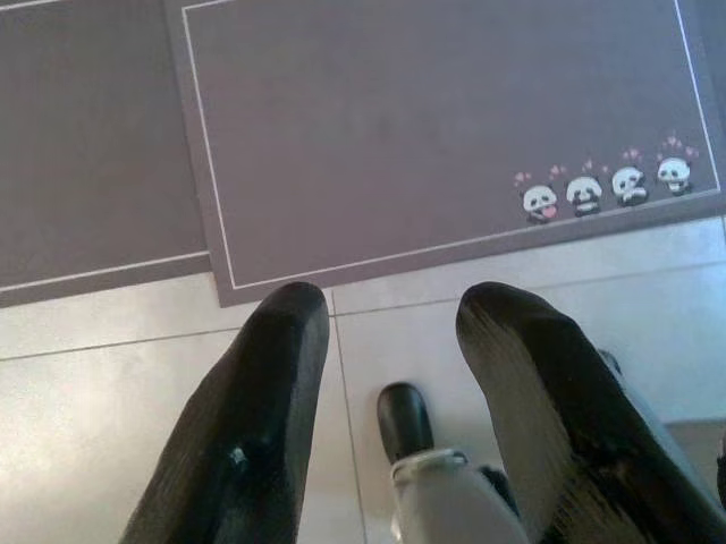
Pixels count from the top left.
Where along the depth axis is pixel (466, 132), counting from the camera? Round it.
65 centimetres
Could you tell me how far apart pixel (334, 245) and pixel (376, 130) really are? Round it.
17 centimetres
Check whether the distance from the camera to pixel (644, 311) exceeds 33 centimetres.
yes
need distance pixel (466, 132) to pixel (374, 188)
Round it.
15 centimetres
